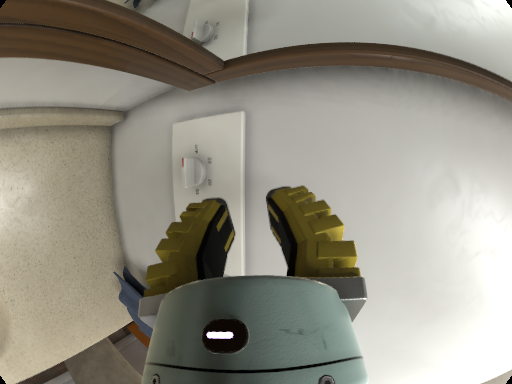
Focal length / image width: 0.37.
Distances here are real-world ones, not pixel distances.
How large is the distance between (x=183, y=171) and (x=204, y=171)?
0.026 metres

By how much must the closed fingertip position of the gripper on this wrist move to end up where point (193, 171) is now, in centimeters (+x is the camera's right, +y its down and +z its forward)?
(-7.3, -4.4, 10.7)

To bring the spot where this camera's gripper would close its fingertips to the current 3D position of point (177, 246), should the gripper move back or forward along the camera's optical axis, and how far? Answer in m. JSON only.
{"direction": "back", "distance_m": 0.036}

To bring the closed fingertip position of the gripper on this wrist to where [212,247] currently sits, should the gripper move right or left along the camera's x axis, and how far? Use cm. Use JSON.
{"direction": "left", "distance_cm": 1.8}

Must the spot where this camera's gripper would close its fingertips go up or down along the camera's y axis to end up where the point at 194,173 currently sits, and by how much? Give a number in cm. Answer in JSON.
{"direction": "up", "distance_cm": 4.2}

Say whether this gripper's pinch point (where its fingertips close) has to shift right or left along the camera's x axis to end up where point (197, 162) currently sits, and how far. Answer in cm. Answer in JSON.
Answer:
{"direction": "left", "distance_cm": 6.7}

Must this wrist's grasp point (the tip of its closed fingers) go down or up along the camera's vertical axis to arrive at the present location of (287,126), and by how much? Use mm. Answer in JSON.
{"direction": "up", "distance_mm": 86}

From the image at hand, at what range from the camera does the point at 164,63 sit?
114mm

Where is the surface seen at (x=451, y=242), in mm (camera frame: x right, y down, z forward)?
(208, 54, 119)

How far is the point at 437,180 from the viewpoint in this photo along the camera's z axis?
12.4cm

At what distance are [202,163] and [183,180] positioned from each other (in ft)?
0.101

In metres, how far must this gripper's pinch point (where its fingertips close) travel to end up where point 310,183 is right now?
0.092

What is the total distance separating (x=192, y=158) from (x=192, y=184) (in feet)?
0.105

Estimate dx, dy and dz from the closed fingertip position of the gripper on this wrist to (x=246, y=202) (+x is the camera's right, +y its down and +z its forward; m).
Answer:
(-0.007, -0.007, 0.101)

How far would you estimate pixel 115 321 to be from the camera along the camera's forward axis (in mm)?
349

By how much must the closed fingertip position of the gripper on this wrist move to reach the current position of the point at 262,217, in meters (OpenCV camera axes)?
(0.011, 0.009, 0.095)

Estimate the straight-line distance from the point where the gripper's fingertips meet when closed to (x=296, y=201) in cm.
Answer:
3.4

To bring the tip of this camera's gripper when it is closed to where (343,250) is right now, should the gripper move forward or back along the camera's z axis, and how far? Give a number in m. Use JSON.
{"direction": "back", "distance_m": 0.053}

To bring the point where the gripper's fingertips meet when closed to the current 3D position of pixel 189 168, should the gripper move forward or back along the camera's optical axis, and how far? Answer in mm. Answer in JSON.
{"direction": "forward", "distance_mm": 101}

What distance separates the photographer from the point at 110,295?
354 mm
